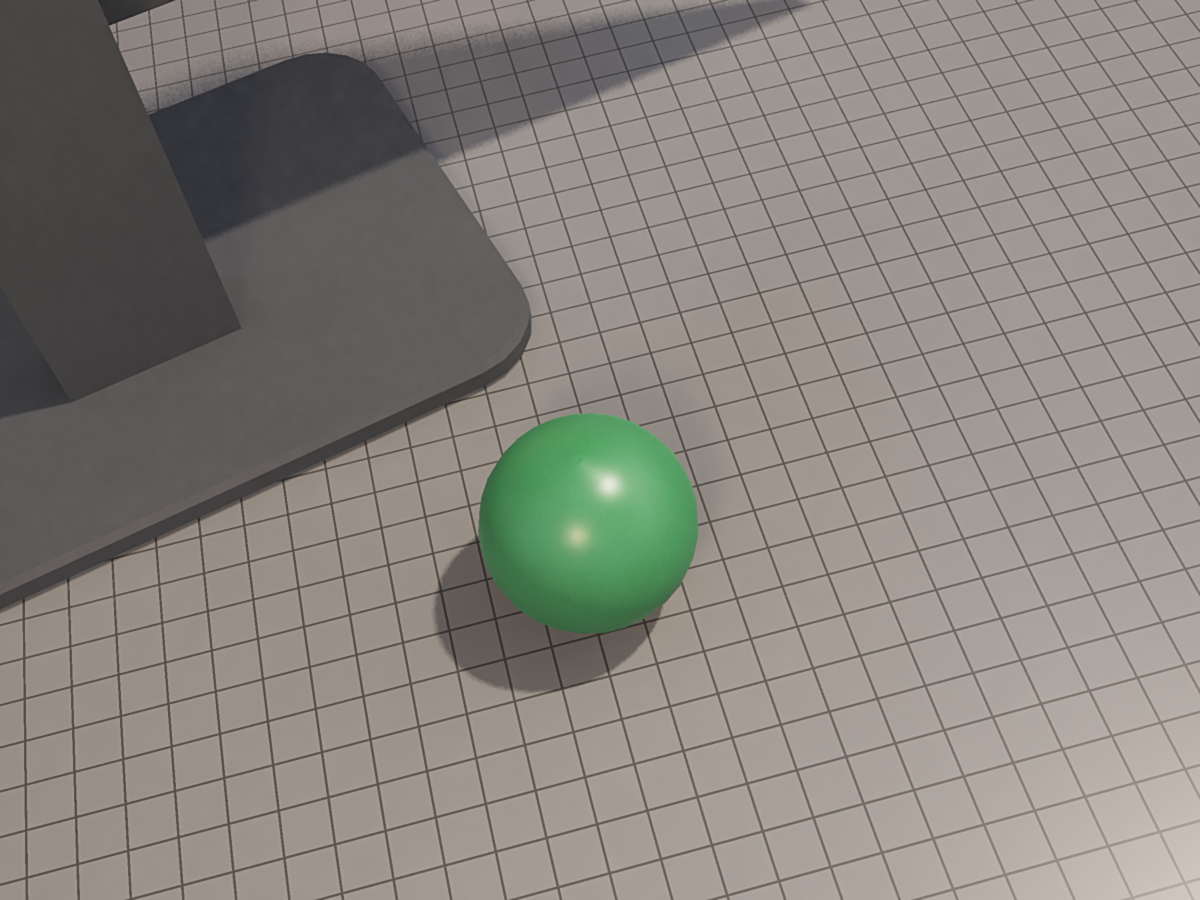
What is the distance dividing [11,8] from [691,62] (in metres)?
0.249

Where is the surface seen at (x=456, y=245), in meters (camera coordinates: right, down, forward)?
(-0.046, -0.065, 0.473)

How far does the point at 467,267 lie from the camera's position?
46.7cm

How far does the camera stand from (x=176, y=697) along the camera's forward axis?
398mm

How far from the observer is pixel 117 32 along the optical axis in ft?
1.870

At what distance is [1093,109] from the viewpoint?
49.7 cm

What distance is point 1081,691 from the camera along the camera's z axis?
37.5 centimetres

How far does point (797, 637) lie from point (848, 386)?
8.5 centimetres

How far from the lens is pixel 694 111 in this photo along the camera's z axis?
0.514 meters

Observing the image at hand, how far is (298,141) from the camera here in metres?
0.509

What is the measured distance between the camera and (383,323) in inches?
17.96

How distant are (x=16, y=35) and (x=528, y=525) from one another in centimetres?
17.1

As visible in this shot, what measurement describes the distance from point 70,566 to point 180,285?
3.42 inches

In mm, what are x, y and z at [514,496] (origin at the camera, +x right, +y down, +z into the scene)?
(-21, 11, 364)

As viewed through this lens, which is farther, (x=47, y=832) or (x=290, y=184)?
(x=290, y=184)

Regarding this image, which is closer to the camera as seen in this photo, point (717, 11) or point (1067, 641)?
point (1067, 641)

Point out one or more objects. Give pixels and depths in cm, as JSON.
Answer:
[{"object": "ball", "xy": [588, 523], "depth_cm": 35.6}]

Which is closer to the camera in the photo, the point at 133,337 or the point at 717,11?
the point at 133,337
